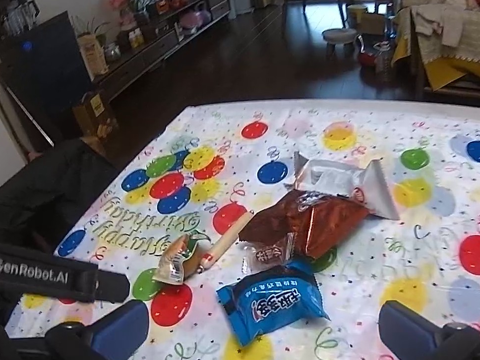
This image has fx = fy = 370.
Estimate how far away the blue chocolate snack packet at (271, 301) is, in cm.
30.8
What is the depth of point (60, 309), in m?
0.349
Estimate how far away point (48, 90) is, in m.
1.856
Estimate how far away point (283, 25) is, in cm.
347.2
